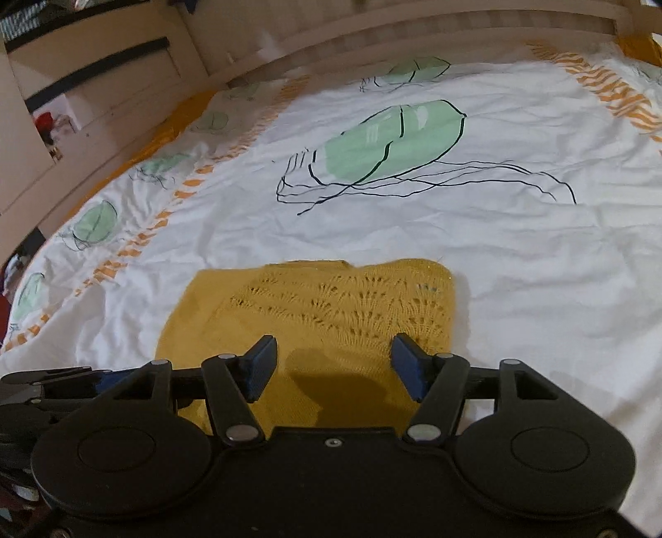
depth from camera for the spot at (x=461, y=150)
31.4 centimetres
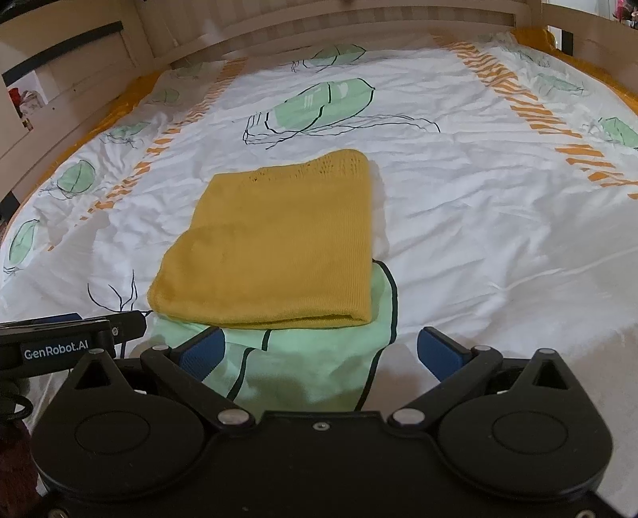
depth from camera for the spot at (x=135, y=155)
64.5 centimetres
